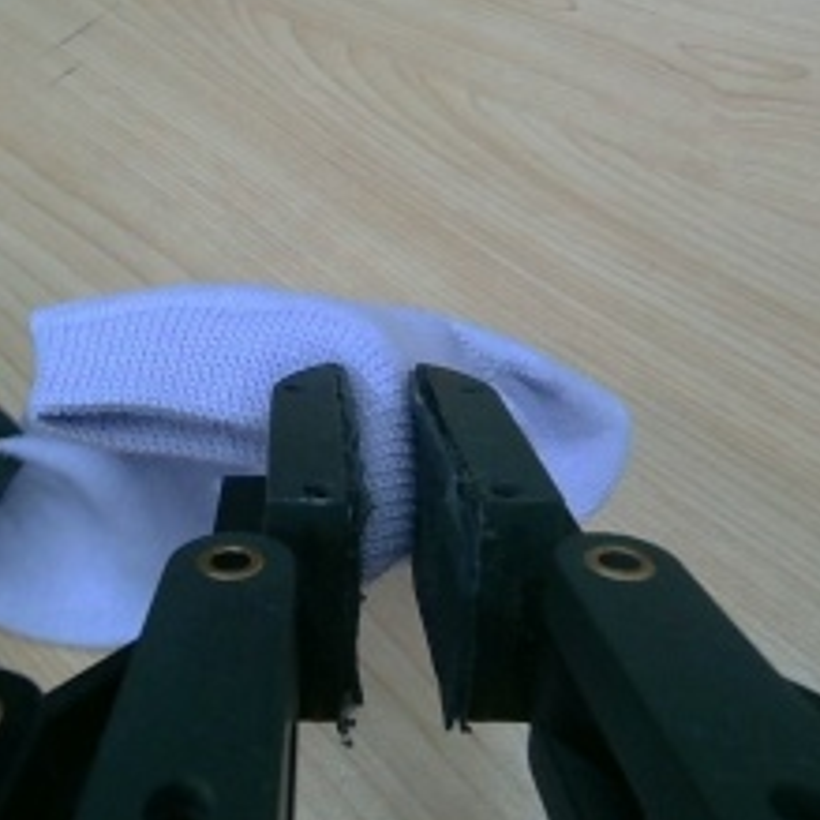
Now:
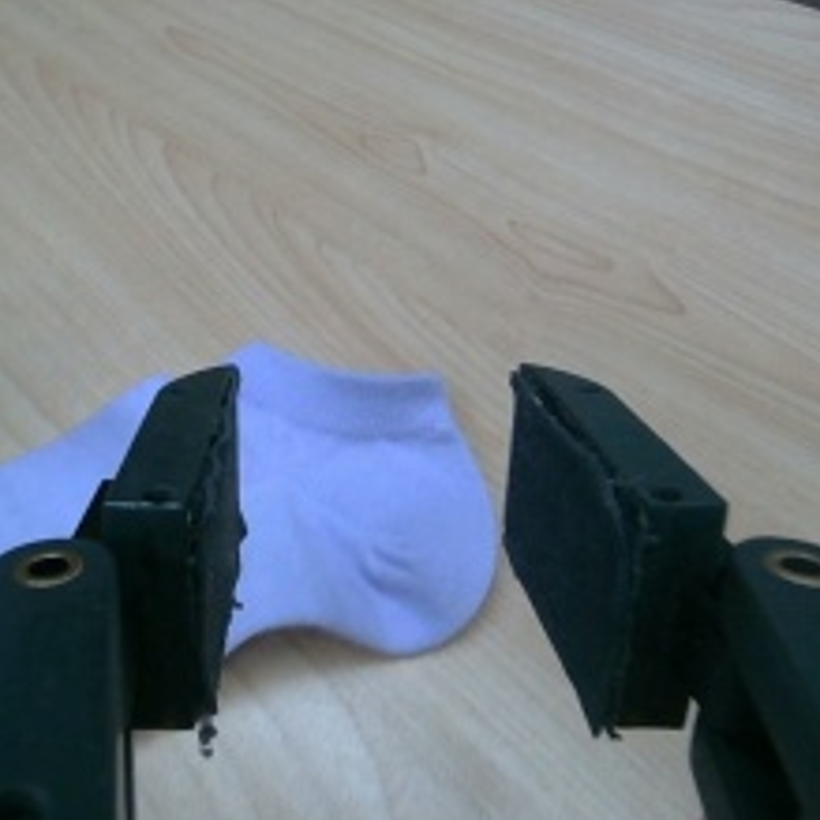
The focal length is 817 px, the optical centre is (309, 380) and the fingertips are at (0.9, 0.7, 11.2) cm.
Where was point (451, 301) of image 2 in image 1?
[627, 134]
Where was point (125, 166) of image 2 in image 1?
[255, 52]
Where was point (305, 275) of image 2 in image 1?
[464, 129]
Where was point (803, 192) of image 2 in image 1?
out of view
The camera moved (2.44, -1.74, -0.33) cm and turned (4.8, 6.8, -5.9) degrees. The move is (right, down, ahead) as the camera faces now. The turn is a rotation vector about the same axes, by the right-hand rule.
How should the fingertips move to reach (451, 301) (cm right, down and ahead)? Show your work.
In image 1: (627, 134)
Lens distortion: small
With the camera's turn undone = (627, 134) rotated by (-4.8, -6.8, 5.9) degrees = (533, 242)
Parallax in x = 533 - 451 = 82 px
Pixels from centre = 533 - 309 = 224 px
Depth = (focal length × move right - pixels from centre × move ahead) / parallax = (817 × 2.44 - 224 × (-0.33)) / 82 = (1993.48 - (-73.92)) / 82 = 2067.4 / 82 = 25.2 cm
Right of the camera = (x - centre x) × depth / focal length = (451 - 309) × 25.2 / 817 = 4.4 cm
Down from the camera = (y - centre y) × depth / focal length = (301 - 380) × 25.2 / 817 = -2.4 cm
From the fingertips = (right, down, depth) - fingertips = (4.4, -2.4, 25.2) - (0.9, 0.7, 11.2) = (3.5, -3.1, 14.0) cm
Is that point where the fingertips would close? no
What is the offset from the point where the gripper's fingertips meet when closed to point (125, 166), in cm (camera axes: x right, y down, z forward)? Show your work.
In image 1: (255, 52)
Lens distortion: small
With the camera's turn undone = (255, 52) rotated by (-4.8, -6.8, 5.9) degrees = (190, 117)
Parallax in x = 190 - 125 = 65 px
Pixels from centre = 190 - 309 = -119 px
Depth = (focal length × move right - pixels from centre × move ahead) / parallax = (817 × 2.44 - (-119) × (-0.33)) / 65 = (1993.48 - 39.27) / 65 = 1954.21 / 65 = 30.1 cm
Right of the camera = (x - centre x) × depth / focal length = (125 - 309) × 30.1 / 817 = -6.8 cm
Down from the camera = (y - centre y) × depth / focal length = (166 - 380) × 30.1 / 817 = -7.9 cm
From the fingertips = (right, down, depth) - fingertips = (-6.8, -7.9, 30.1) - (0.9, 0.7, 11.2) = (-7.7, -8.6, 18.9) cm
Is that point where the fingertips would close? no
